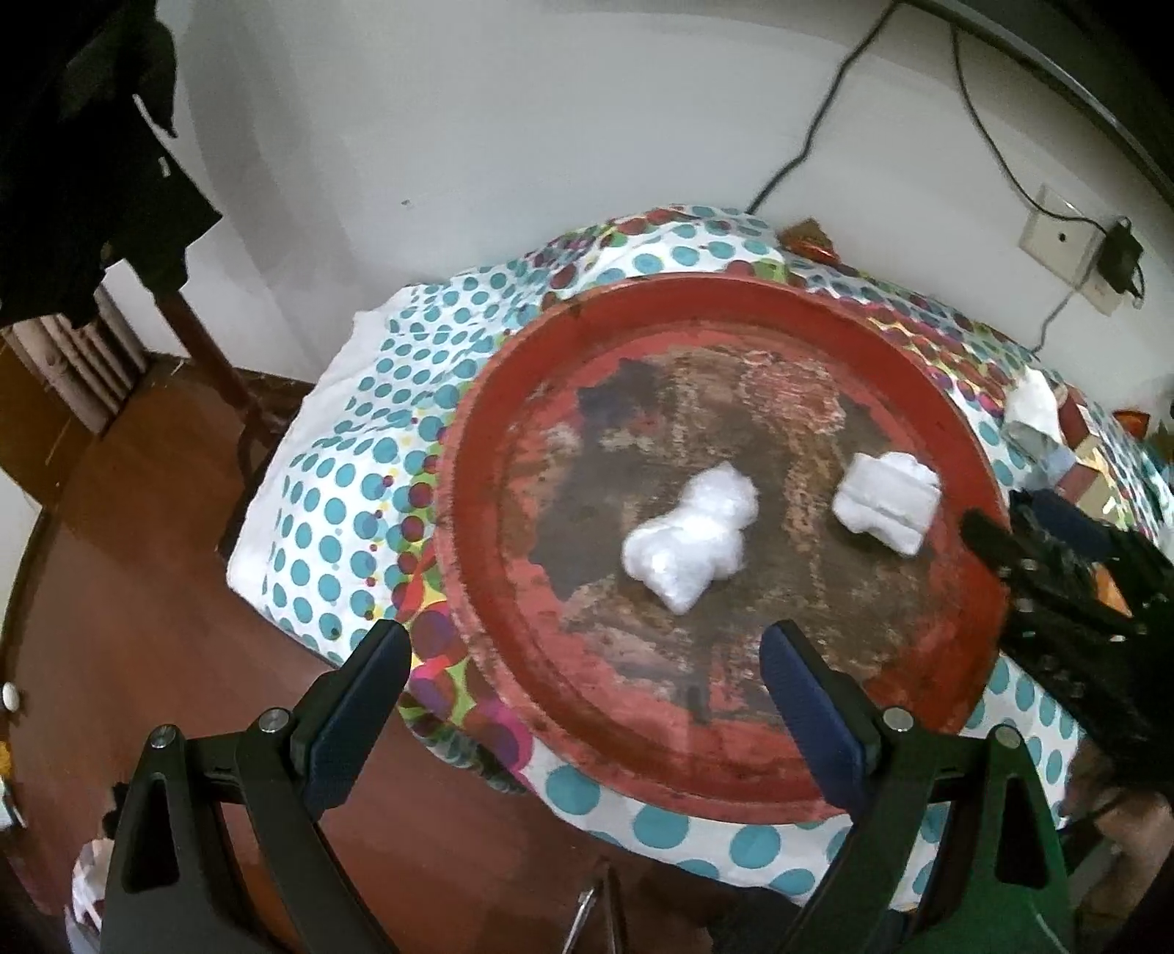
how wide would u say the white plastic bag located at [679, 551] is
No need to be exact. Tell me briefly.
My estimate is 0.04 m.

What's the depth to the white plastic bag located at [679, 551]? No need to be exact. Tell me briefly.
It's roughly 0.18 m from the lens.

What's the camera depth reading for the worn round red tray? No need to be exact. Tell me briefly.
I'd estimate 0.28 m.

